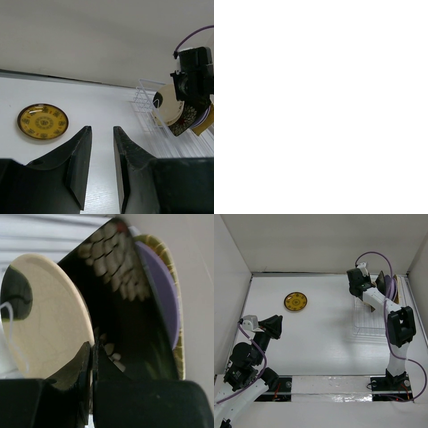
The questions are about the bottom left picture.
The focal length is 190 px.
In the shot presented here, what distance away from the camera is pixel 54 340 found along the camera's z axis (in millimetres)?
178

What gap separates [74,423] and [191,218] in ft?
1.50

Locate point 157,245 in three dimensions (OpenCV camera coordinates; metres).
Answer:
(0.065, -0.097, 0.241)

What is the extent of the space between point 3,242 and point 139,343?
0.28m

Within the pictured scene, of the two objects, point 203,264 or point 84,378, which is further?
point 203,264

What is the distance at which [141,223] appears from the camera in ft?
1.57

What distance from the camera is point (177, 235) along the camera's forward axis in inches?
16.87

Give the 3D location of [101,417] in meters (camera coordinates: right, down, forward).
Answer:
(-0.001, 0.015, 0.029)

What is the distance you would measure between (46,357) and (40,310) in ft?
0.16

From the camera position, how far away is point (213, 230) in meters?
0.37

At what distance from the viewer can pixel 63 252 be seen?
36.9 cm

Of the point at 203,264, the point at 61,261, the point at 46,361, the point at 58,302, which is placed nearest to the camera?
the point at 58,302

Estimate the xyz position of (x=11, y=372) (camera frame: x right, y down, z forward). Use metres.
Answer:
(-0.141, 0.075, 0.268)

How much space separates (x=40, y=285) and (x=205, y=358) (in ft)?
1.43

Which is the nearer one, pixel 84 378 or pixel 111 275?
pixel 84 378

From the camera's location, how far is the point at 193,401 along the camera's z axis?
0.03 metres

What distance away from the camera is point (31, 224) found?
1.107ft

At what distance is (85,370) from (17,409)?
0.06 m

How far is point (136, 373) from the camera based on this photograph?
0.20 m

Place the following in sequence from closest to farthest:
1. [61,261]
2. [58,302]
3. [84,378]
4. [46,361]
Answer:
1. [84,378]
2. [58,302]
3. [46,361]
4. [61,261]

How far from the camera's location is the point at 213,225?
0.37m

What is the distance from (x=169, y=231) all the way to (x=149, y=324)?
1.157ft

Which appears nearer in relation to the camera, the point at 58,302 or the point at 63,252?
the point at 58,302
